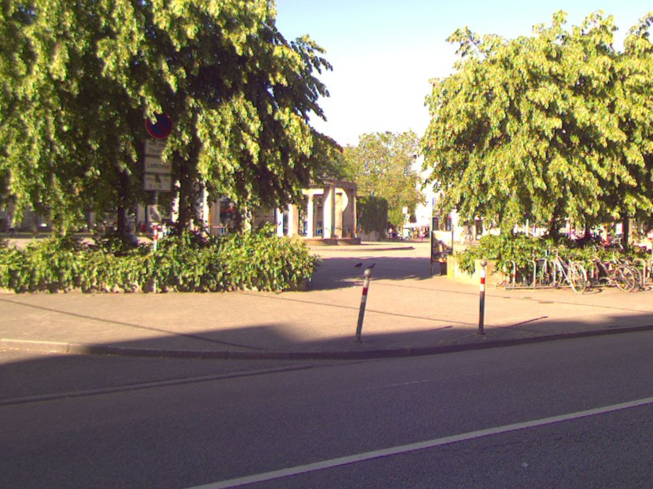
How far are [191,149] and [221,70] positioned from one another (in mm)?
2114

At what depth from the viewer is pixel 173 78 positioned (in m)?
13.3

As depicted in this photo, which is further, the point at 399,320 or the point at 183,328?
the point at 399,320

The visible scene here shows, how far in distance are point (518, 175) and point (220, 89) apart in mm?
7401

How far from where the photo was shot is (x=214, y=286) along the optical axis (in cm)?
1421

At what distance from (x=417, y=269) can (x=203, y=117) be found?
817cm

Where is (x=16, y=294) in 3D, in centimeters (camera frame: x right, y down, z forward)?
(-574, 87, 1279)

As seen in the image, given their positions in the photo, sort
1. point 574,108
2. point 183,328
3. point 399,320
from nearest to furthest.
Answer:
point 183,328
point 399,320
point 574,108

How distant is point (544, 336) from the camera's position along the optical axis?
9.29 metres

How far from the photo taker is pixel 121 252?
14.1 meters

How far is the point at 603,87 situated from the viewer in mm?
15744

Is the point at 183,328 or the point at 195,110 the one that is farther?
the point at 195,110

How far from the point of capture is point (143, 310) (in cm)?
1095

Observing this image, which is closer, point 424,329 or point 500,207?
point 424,329

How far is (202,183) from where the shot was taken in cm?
1597

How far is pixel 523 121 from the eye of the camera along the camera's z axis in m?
15.0

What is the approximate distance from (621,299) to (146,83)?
10.4 metres

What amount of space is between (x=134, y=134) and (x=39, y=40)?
242 cm

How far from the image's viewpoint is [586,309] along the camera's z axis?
11.2 meters

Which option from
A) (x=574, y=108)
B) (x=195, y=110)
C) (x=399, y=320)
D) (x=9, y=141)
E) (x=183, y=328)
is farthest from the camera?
(x=574, y=108)

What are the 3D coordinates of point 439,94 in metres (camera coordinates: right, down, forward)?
(3.22, -4.09, 17.88)

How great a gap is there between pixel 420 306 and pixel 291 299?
2452 millimetres

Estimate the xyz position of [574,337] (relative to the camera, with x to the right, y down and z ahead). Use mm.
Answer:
(3561, 1297, 8983)
